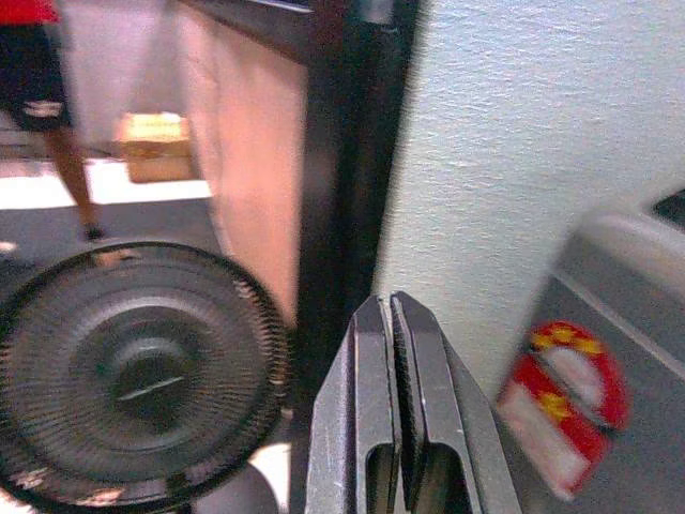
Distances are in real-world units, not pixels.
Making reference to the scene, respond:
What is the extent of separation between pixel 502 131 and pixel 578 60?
79 mm

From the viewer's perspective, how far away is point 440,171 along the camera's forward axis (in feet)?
1.13

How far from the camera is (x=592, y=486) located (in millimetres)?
267

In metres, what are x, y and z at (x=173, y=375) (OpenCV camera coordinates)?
(-0.192, 0.141, 0.503)

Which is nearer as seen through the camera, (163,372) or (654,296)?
(654,296)

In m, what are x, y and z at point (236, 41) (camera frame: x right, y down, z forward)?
(-0.220, -0.447, 0.913)

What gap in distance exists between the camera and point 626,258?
232 mm

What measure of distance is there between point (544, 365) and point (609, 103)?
0.25 metres

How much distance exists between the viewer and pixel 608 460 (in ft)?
0.83

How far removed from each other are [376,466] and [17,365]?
1.696 ft

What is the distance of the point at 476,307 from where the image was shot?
1.508ft

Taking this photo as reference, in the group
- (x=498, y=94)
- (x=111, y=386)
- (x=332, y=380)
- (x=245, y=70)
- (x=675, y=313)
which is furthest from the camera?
(x=245, y=70)

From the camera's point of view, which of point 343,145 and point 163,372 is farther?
point 163,372

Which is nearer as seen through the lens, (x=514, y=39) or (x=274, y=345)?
(x=514, y=39)

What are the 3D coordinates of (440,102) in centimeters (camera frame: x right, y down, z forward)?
(7.1, -10.7, 30.8)

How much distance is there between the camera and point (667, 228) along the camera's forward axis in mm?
216

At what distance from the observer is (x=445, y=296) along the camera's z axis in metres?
0.43

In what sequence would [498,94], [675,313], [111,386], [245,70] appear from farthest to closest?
[245,70]
[111,386]
[498,94]
[675,313]

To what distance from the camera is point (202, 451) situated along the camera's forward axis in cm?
53.8

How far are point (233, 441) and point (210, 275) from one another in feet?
0.72

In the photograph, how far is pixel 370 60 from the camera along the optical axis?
0.29m

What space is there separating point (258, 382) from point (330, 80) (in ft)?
1.26

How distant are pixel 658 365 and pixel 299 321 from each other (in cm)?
35.1
